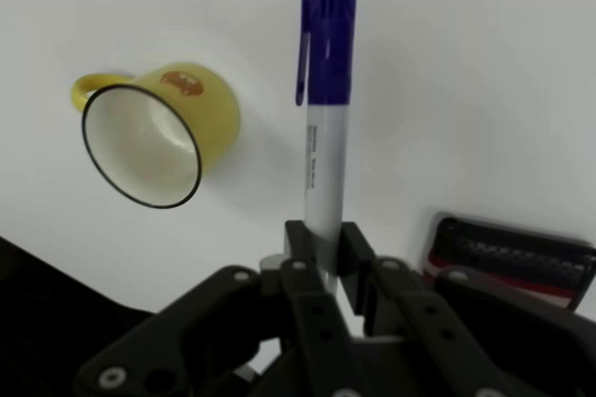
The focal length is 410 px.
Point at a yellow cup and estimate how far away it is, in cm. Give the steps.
Location: (163, 159)
Opposite edges: (86, 146), (239, 126)
Size in pixels = sqrt((239 - 86)^2 + (146 - 126)^2) = 154 px
True size ≈ 11.9 cm
Depth = focal length * true size / size in pixels = 410 * 11.9 / 154 = 31.7 cm
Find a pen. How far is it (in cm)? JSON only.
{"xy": [323, 128], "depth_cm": 14.6}
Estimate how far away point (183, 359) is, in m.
0.091
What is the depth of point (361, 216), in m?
0.359
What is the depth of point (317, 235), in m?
0.157
